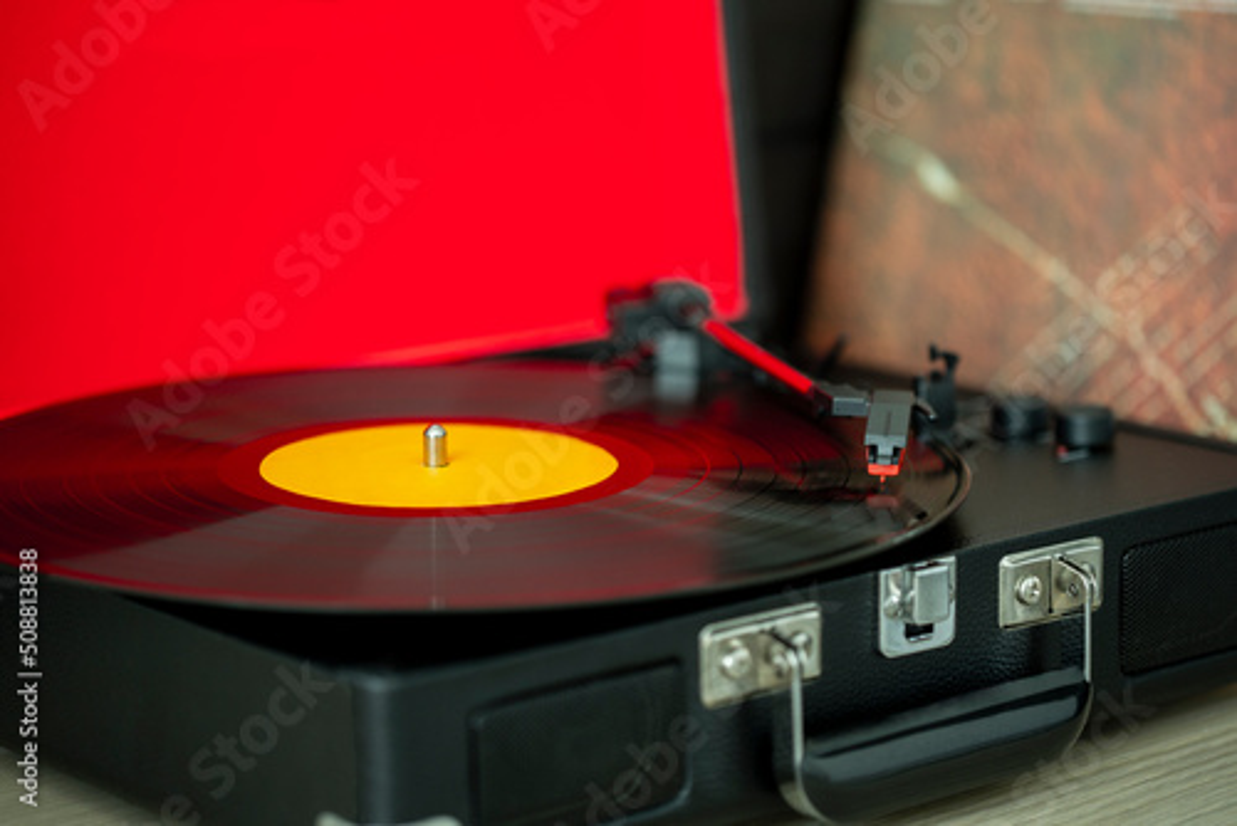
[request] The yellow record label — real length (centimeters)? Answer in JSON.
[reply] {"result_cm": 10.0}
[request] I want to know how far the metal hardware at pixel (758,654) is from the camera. Give it in centimeters. Answer in JSON.
[reply] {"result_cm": 65.7}
[request] What's the range from the camera to the yellow record label (centimeters)? Answer in JSON.
[reply] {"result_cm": 72.5}
